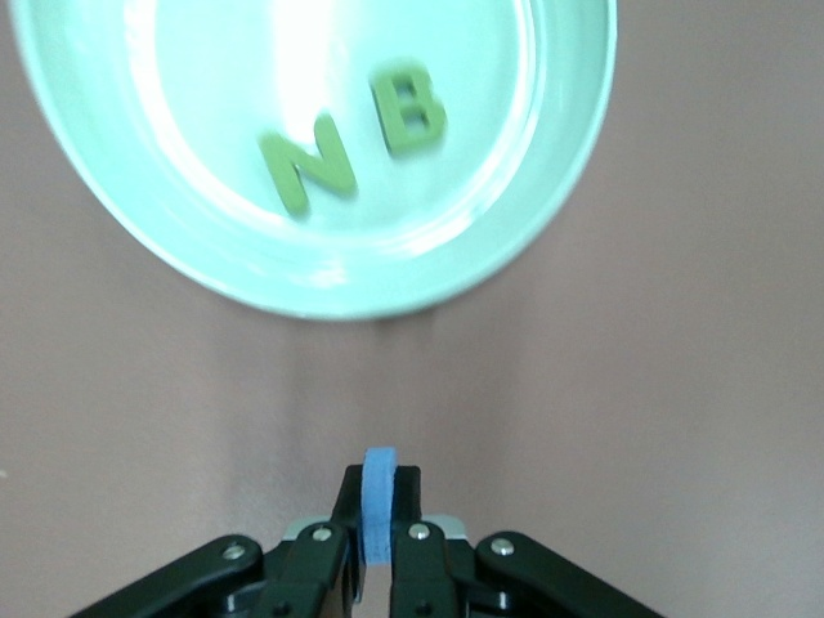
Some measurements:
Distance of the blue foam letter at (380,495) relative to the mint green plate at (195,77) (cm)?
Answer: 16.2
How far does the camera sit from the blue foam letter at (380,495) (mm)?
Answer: 138
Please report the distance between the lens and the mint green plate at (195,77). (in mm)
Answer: 184
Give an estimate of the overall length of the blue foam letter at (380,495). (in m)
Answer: 0.034
